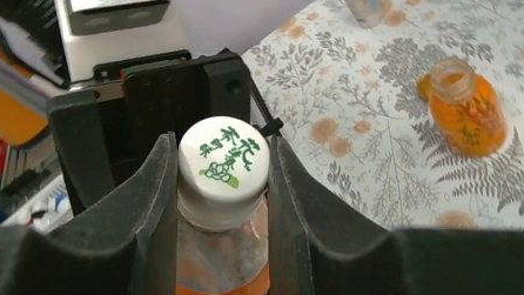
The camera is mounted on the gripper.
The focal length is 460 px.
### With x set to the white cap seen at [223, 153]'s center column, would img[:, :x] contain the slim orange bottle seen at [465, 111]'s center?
no

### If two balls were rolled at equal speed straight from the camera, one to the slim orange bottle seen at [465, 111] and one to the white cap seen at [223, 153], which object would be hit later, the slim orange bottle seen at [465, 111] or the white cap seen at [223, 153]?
the slim orange bottle

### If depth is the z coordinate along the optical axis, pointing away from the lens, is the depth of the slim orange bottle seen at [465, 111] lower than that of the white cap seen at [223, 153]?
no

